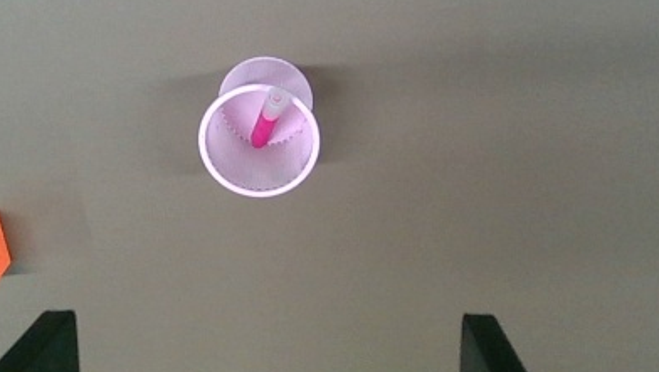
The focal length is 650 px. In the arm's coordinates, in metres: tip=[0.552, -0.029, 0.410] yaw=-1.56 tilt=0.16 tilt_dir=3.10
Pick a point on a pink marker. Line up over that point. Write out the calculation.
Pink marker: at (278, 100)
Spot straight below the gripper: (302, 62)
Offset right in the picture ≈ -0.015 m
Offset up in the picture ≈ -0.008 m
Picture right, in the arm's axes = (cos(yaw), sin(yaw)) = (cos(-1.56), sin(-1.56)) = (0.011, -1.000)
Picture up, in the arm's axes = (-sin(yaw), cos(yaw)) = (1.000, 0.011)
Move = offset right × picture right + offset up × picture up = -0.015 × (0.011, -1.000) + (-0.008) × (1.000, 0.011) = (-0.008, 0.015) m
Target = tip + move = (0.552, -0.029) + (-0.008, 0.015) = (0.544, -0.014) m
Distance to move = √((-0.008)² + 0.015²) = 0.017 m
Already lined up (within 0.02 m)? 0.017 < 0.02, so yes
